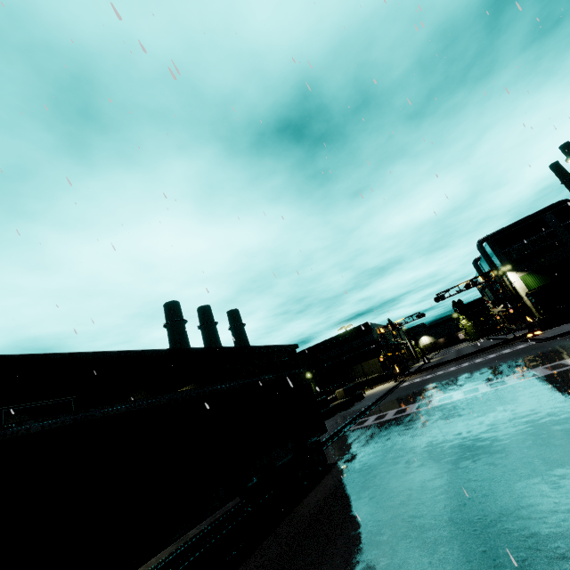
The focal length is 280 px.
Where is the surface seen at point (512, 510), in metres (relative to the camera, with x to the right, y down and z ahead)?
(4.00, 3.97, 5.01)

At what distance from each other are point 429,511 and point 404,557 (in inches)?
57.8

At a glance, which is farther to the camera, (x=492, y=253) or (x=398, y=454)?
(x=492, y=253)

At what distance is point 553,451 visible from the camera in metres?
6.48

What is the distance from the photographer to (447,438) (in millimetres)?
9938

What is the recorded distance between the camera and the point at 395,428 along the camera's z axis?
14086 mm

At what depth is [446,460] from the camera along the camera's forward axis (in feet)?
26.8

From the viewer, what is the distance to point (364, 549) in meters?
5.42

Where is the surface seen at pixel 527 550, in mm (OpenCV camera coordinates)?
(3449, 3779, 4051)

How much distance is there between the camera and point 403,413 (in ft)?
56.5

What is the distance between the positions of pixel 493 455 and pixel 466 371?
21917mm

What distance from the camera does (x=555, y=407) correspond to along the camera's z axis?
918 cm

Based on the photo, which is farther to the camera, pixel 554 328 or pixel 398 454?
pixel 554 328

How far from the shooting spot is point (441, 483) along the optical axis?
273 inches

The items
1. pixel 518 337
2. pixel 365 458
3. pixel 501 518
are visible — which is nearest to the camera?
pixel 501 518

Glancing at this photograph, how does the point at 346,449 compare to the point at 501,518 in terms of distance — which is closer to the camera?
the point at 501,518

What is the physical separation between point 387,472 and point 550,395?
7019 mm

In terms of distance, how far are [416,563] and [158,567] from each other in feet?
21.4

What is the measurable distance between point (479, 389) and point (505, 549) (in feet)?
47.1

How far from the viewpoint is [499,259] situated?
149 ft

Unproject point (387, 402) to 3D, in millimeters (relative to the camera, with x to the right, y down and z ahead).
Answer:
(8950, 10190, 24797)

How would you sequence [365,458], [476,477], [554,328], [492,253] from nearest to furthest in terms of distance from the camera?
[476,477], [365,458], [554,328], [492,253]

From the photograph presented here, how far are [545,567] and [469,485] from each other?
2862 mm
